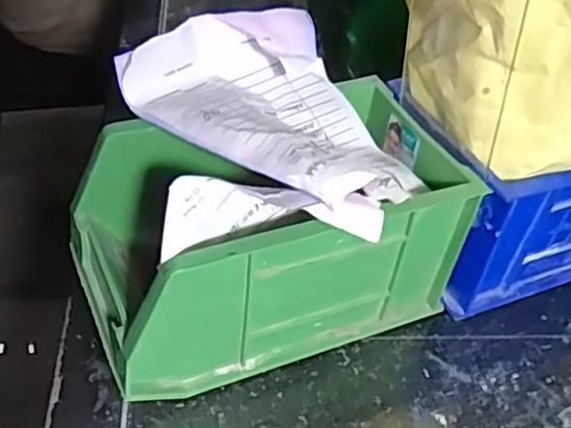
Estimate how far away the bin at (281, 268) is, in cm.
32.7
